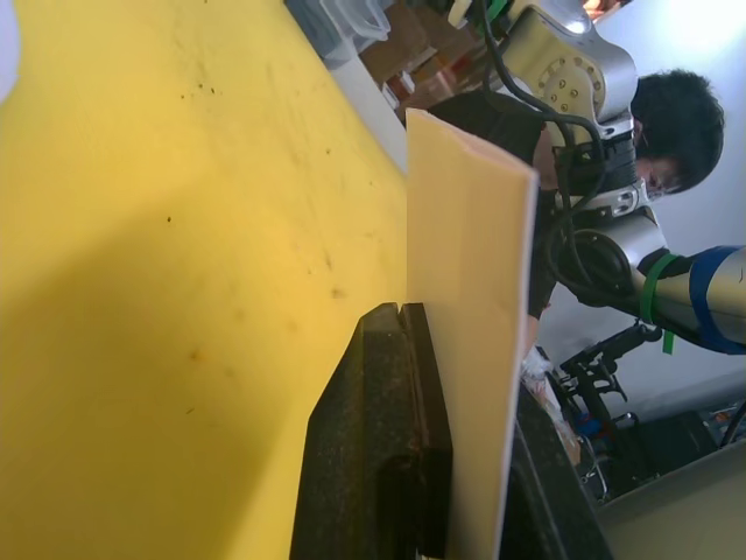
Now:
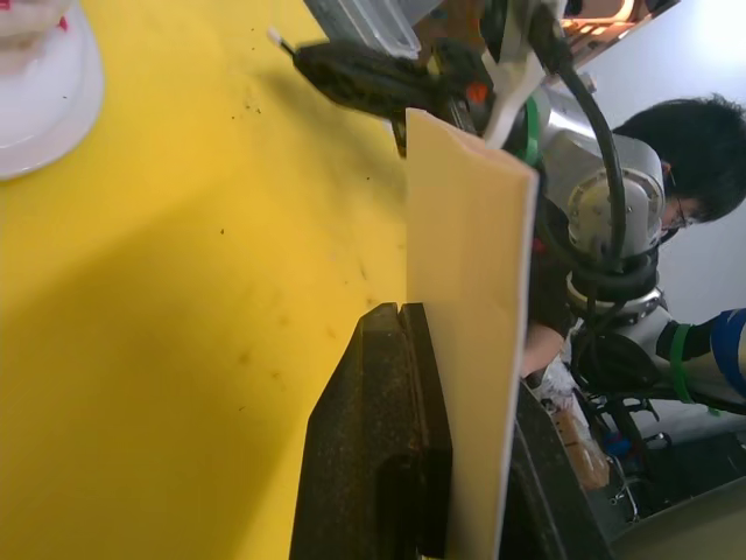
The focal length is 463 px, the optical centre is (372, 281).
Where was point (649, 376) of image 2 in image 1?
moved
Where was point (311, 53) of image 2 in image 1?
moved
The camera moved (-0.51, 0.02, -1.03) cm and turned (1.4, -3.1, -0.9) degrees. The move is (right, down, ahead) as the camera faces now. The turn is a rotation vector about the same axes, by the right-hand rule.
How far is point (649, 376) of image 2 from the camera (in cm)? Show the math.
Match in image 1: it moved, so can't triangulate
Depth by eye ≈ 34.2 cm
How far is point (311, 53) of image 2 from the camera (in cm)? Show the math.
Match in image 1: it moved, so can't triangulate
Depth by eye ≈ 24.4 cm
